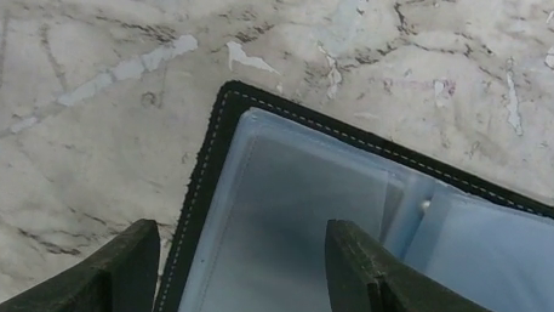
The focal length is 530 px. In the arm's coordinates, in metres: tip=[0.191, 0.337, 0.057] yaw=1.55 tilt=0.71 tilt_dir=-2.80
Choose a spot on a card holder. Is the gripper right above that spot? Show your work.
Card holder: at (293, 169)
Spot straight below the gripper: (275, 198)
Offset right in the picture ≈ 0.007 m
Offset up in the picture ≈ 0.011 m
Picture right, in the arm's axes = (cos(yaw), sin(yaw)) = (cos(1.55), sin(1.55)) = (0.021, 1.000)
Picture up, in the arm's axes = (-sin(yaw), cos(yaw)) = (-1.000, 0.021)
Move = offset right × picture right + offset up × picture up = 0.007 × (0.021, 1.000) + 0.011 × (-1.000, 0.021) = (-0.011, 0.007) m
Target = tip + move = (0.191, 0.337) + (-0.011, 0.007) = (0.180, 0.344) m
Distance to move = √((-0.011)² + 0.007²) = 0.013 m
Lined up (within 0.02 m)? 0.013 < 0.02, so yes
